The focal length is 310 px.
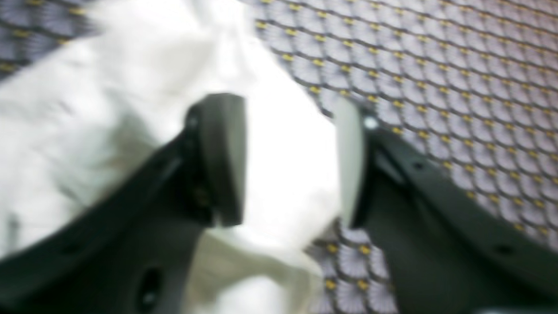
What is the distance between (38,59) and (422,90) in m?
0.313

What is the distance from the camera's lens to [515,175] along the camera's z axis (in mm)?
308

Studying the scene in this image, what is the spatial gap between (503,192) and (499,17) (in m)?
0.201

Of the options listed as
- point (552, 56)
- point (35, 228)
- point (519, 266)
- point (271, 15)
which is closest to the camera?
point (519, 266)

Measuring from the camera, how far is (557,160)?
1.064 feet

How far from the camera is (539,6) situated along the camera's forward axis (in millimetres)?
366

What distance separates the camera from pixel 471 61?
1.047 ft

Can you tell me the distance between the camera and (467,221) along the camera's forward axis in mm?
60

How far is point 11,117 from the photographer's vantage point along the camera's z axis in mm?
197

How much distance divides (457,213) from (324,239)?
193 millimetres

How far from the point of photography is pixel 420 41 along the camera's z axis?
1.002 ft

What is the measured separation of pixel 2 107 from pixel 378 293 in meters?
0.290

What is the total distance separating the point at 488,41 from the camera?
0.331 metres

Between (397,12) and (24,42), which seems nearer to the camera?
(24,42)

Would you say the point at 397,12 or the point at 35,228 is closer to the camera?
the point at 35,228

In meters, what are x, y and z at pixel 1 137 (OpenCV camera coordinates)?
(-0.168, -0.012, 0.194)

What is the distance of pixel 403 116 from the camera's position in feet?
0.934

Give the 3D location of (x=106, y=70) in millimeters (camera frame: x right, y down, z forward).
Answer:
(-110, -55, 202)

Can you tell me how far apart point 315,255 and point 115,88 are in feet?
0.594

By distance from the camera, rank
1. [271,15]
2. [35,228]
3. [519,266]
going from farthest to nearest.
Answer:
[271,15] > [35,228] > [519,266]

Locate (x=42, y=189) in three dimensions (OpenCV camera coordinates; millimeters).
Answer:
(-141, 19, 193)

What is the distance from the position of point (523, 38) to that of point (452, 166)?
0.199 meters
